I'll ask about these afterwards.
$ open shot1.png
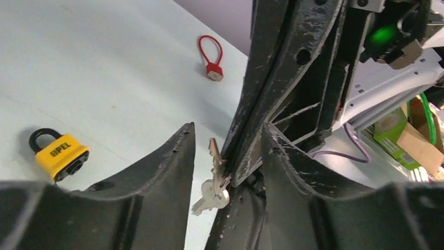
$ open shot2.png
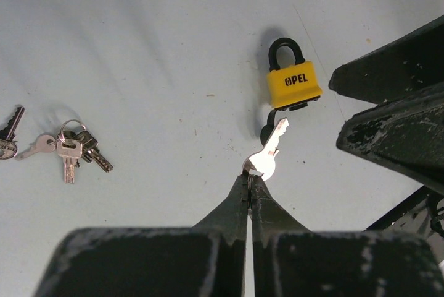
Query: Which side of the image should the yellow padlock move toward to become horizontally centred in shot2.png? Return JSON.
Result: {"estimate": "left"}
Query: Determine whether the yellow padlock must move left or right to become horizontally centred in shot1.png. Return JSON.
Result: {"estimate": "right"}
